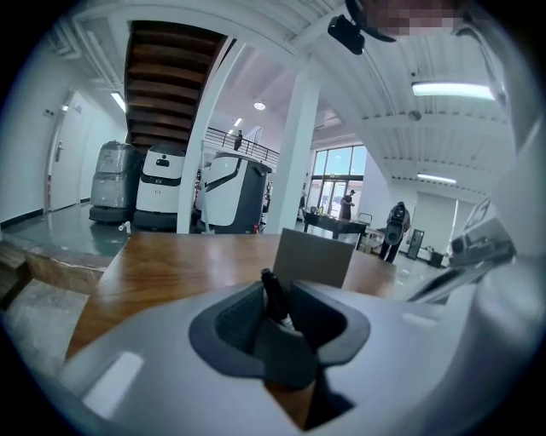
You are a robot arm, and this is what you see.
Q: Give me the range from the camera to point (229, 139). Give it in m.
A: 5.80 m
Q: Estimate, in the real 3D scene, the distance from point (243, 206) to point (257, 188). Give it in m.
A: 0.26 m
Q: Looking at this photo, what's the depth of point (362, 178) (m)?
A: 5.29 m
